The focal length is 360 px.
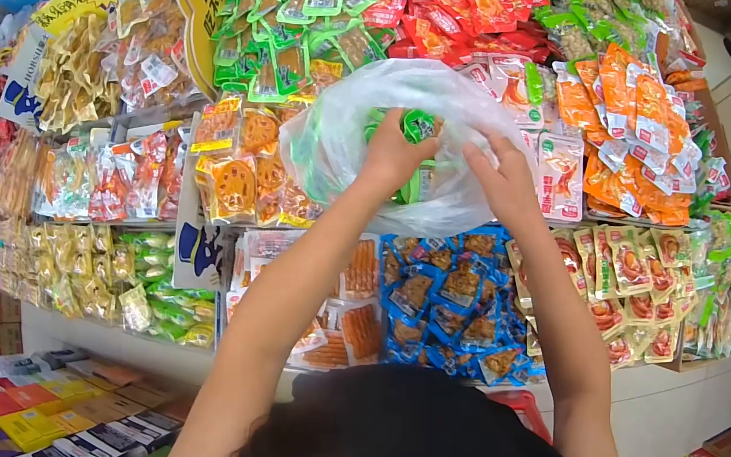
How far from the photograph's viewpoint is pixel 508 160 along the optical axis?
1.116ft

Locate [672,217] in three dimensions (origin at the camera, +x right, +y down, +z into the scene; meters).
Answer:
(0.497, -0.021, 0.410)

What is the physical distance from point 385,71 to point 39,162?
3.096 ft

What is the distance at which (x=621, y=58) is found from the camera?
0.40 m

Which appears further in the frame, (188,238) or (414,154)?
(188,238)

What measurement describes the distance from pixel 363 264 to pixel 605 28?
0.57 metres

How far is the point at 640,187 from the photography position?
1.377 ft

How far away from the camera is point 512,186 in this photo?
1.100ft

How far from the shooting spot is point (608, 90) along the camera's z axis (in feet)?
1.32

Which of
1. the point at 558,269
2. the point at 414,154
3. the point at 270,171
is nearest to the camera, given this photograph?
the point at 558,269

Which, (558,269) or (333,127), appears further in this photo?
(333,127)

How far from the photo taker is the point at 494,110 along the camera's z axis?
1.109 ft

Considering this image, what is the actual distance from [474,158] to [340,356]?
0.39 metres

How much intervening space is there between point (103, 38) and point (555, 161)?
91.5 centimetres

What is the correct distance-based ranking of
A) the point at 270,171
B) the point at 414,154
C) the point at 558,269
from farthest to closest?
1. the point at 270,171
2. the point at 414,154
3. the point at 558,269

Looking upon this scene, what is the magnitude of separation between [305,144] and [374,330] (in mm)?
322

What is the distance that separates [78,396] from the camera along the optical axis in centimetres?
106.8

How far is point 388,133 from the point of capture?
15.65 inches

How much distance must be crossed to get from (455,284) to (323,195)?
236 millimetres

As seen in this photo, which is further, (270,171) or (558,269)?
(270,171)

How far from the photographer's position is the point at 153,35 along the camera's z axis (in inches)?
20.13

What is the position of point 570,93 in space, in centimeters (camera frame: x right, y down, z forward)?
(30.8, -20.3, 44.0)

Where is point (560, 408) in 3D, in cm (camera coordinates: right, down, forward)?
(21.7, 19.7, 31.1)
